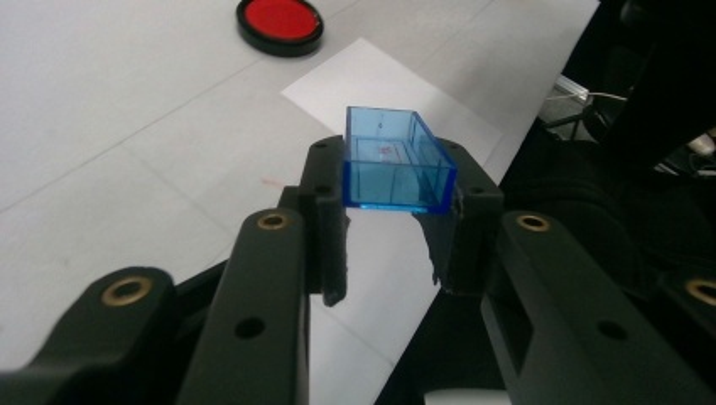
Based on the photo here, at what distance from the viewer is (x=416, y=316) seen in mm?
205

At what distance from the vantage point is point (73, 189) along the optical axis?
19.3 cm

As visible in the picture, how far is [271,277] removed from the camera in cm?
6.2

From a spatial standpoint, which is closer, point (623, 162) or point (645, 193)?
point (645, 193)

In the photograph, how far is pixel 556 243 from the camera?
71 mm

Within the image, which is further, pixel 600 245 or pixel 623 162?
pixel 623 162

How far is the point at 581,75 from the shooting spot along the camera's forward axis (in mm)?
1140

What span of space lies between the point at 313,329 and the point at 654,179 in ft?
1.26

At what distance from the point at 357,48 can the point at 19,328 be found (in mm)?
283

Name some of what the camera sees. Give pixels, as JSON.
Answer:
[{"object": "clear blue cap", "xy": [397, 161]}]

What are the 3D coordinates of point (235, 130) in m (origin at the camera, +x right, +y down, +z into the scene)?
(-0.080, -0.047, 0.239)

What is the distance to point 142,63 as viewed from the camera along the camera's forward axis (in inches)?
9.76

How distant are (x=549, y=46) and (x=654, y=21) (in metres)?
0.09

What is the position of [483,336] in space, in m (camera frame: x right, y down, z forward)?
(0.078, 0.083, 0.226)

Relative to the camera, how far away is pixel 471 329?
228 millimetres

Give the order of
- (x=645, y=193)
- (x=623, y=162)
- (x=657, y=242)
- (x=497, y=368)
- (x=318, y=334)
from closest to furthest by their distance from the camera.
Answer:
(x=318, y=334), (x=497, y=368), (x=657, y=242), (x=645, y=193), (x=623, y=162)

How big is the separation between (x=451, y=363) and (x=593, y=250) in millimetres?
122

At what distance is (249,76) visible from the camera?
0.27m
